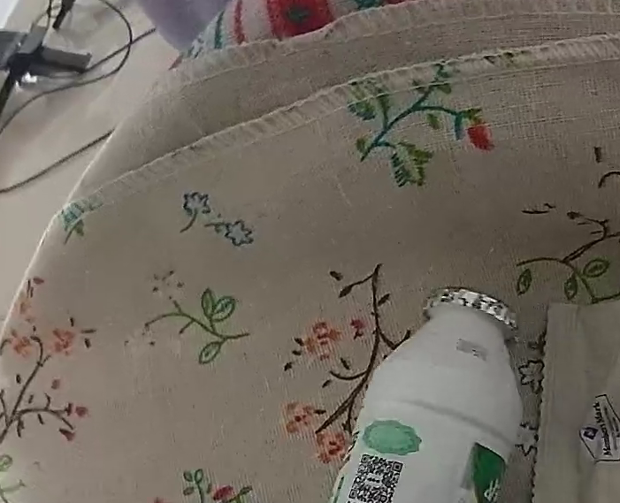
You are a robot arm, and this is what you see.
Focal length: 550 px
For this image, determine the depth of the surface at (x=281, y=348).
15.9 centimetres.

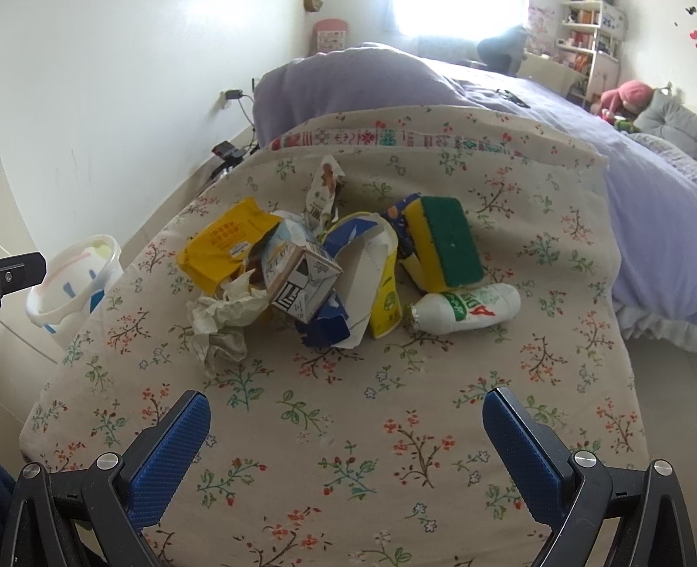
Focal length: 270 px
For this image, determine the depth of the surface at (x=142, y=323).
26.2 centimetres.

